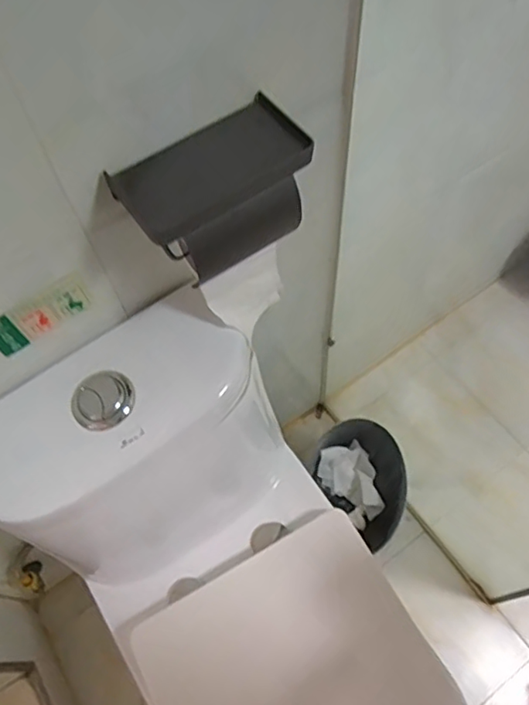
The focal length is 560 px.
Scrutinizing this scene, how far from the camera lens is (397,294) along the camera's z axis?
132.4 cm

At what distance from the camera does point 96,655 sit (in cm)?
109.5

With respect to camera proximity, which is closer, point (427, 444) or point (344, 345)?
point (427, 444)

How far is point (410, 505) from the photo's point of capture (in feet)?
3.749

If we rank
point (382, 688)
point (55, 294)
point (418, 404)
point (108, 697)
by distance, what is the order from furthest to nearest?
point (418, 404) → point (108, 697) → point (382, 688) → point (55, 294)

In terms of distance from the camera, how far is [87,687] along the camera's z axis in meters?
1.040

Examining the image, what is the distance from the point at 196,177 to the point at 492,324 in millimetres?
1001

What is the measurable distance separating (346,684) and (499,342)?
2.798ft

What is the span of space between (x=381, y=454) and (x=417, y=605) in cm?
30.7

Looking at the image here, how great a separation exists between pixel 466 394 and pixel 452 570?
0.374 m

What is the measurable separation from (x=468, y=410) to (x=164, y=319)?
805 mm

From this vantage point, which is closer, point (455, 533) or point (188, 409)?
point (188, 409)

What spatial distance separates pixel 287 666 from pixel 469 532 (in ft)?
1.788

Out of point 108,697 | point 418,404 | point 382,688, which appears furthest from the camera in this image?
point 418,404

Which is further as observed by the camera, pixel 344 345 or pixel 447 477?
pixel 344 345

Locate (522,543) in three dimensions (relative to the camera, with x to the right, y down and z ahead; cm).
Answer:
(51.0, 37.9, 111.3)

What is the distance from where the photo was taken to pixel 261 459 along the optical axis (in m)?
0.852

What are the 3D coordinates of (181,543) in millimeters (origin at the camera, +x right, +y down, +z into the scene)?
(-125, 287, 845)

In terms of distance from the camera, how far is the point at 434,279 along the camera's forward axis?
4.329 feet

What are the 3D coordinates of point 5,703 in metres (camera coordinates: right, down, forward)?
(-0.435, 0.591, 0.945)

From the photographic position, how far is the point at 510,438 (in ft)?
3.891

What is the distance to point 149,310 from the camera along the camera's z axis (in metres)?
0.670

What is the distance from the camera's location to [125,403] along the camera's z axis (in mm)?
623
